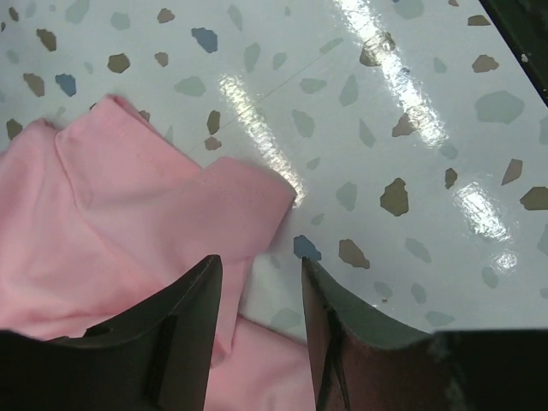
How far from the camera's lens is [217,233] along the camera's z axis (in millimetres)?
190

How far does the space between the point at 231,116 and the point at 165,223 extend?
73 mm

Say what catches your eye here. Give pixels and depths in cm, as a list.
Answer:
- pink t-shirt [128, 214]: 19.9 cm

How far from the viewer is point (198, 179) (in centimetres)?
18.8

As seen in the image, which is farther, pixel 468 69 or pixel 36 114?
pixel 36 114

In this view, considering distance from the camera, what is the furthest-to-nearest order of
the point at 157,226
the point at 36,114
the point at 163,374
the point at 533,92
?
the point at 36,114 → the point at 157,226 → the point at 533,92 → the point at 163,374

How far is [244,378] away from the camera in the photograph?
21.0 centimetres

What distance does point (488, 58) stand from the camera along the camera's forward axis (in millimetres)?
159

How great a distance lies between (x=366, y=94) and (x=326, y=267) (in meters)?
0.096

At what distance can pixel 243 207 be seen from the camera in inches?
7.25

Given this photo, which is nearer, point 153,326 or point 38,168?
point 153,326

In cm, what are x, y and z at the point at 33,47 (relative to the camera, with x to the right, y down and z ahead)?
(-16.5, -10.8, 22.2)

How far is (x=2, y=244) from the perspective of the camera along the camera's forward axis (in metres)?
0.246

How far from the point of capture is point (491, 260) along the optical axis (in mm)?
169

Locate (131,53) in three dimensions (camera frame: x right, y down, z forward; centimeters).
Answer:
(-9.2, -9.6, 20.5)

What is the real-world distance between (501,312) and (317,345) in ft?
0.422

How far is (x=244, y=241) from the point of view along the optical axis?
19.2cm

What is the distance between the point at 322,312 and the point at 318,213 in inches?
4.12
